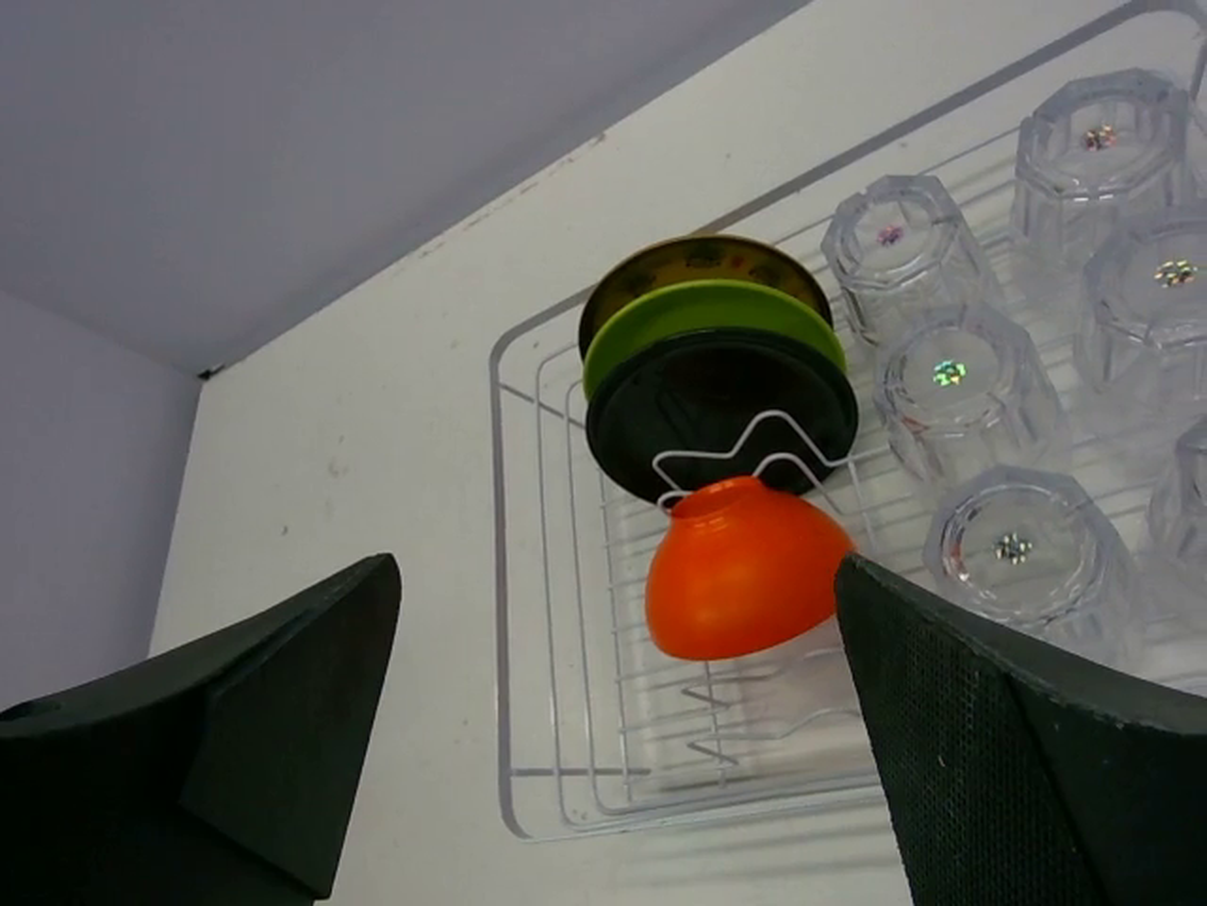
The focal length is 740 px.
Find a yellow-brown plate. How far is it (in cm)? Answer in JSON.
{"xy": [702, 265], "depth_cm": 39.3}
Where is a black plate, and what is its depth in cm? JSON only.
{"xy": [717, 416], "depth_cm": 40.3}
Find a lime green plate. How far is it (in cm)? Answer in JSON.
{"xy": [708, 321], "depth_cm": 37.1}
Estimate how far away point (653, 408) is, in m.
0.400
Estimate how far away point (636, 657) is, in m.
0.481
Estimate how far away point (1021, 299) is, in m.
0.422
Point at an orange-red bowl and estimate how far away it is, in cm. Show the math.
Location: (745, 567)
Opposite edges: (719, 660), (772, 490)
Apparent size = √((772 - 719)² + (660 - 490)²) = 178 px
Actual size ≈ 8.3 cm
Depth = focal length · actual size / apparent size = 740 · 8.3 / 178 = 34.5 cm
